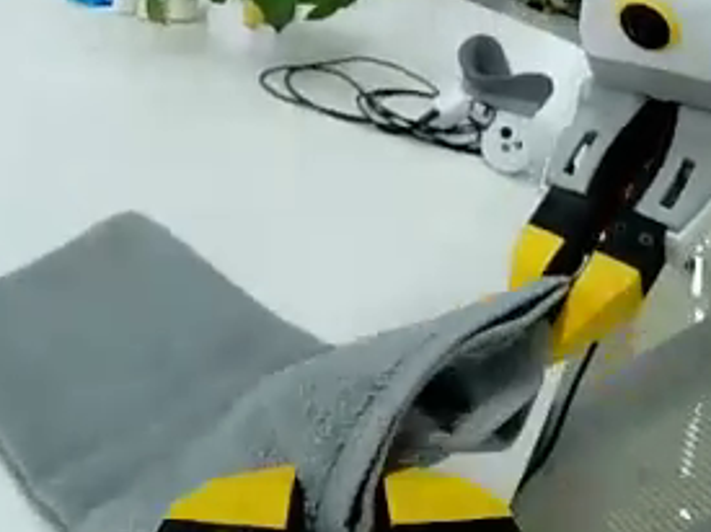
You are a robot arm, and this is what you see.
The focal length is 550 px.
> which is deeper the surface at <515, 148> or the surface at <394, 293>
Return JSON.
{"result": "surface at <515, 148>"}
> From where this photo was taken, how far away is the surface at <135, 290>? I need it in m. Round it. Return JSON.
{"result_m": 0.35}
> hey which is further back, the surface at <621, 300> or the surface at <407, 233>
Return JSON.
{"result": "surface at <407, 233>"}
